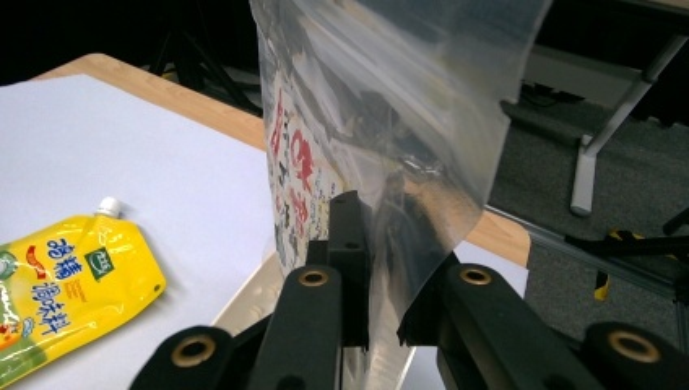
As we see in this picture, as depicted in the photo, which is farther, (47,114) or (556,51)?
(556,51)

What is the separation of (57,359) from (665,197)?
77.06 inches

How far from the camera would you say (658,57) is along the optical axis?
1208 mm

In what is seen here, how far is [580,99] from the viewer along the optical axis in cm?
183.2

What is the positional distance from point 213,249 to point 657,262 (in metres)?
1.475

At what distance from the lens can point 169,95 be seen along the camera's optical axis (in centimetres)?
57.6

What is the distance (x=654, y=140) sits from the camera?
5.600ft

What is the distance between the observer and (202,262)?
364 millimetres

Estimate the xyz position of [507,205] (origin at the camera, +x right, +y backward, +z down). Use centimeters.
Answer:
(63.1, -134.8, 3.5)

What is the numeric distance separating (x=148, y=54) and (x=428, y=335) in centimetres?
175.5

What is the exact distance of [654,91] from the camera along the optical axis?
136.1 cm

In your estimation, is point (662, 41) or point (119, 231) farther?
point (662, 41)

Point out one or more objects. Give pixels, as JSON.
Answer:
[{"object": "plastic bag", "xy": [390, 122]}]

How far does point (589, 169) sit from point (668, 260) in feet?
1.411

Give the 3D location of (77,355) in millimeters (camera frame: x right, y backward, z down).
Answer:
(-227, -299, 136)

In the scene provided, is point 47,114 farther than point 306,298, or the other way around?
point 47,114

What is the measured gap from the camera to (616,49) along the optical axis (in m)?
1.333

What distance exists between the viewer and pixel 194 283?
0.349m
